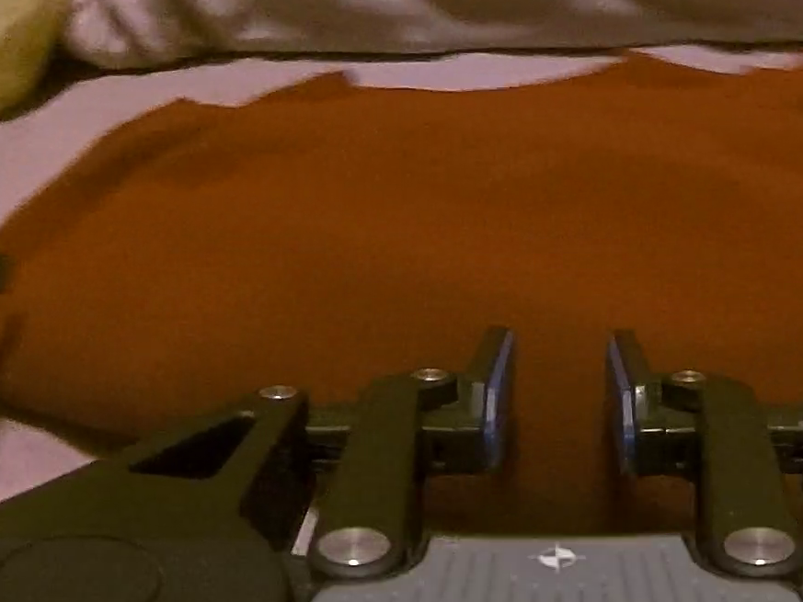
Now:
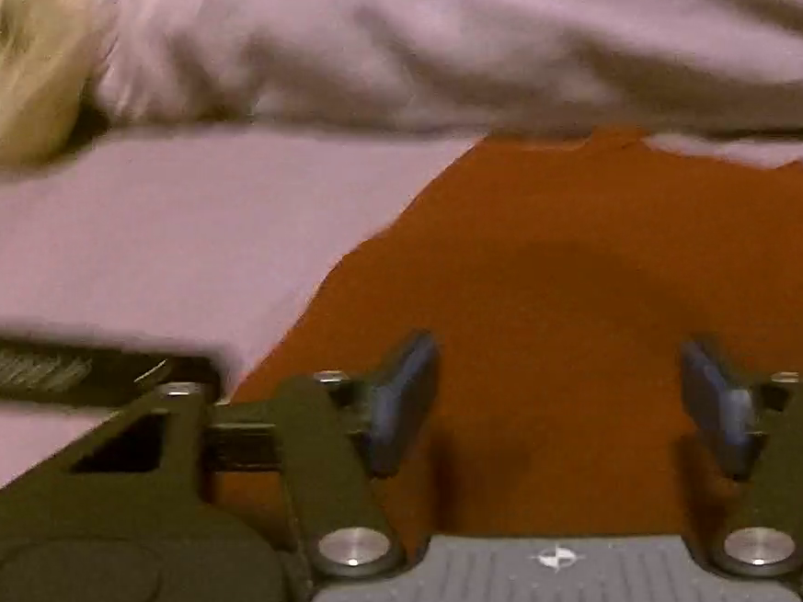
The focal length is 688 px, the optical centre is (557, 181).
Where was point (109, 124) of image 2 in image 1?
[83, 65]
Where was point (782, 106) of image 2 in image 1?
[801, 17]
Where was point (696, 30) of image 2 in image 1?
out of view
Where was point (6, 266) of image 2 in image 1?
out of view
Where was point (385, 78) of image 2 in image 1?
out of view
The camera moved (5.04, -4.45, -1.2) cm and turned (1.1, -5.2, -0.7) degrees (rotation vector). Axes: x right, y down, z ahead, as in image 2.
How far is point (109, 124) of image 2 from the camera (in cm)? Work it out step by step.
Match in image 1: (83, 65)
Lens distortion: too large to triangulate
Estimated depth: about 62.2 cm
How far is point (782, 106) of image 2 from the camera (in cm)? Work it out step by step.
Match in image 1: (801, 17)
Lens distortion: too large to triangulate
Estimated depth: about 38.0 cm
